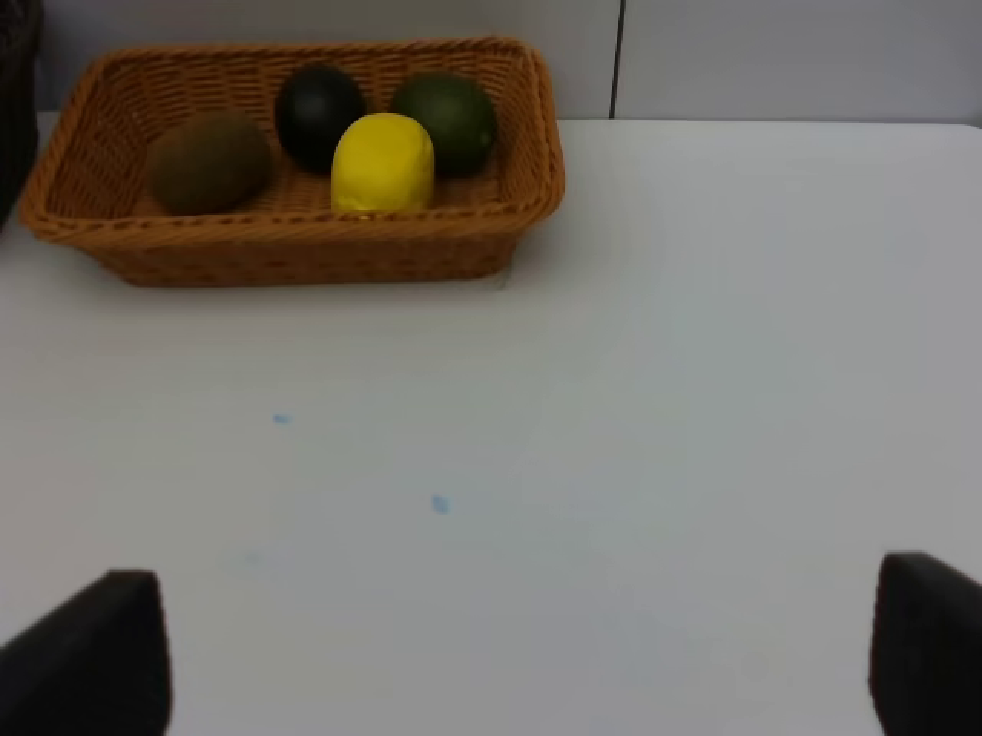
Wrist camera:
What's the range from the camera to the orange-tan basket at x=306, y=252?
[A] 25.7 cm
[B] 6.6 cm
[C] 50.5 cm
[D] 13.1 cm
[C] 50.5 cm

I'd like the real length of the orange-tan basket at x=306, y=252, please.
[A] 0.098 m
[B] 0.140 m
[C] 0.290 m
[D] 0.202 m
[C] 0.290 m

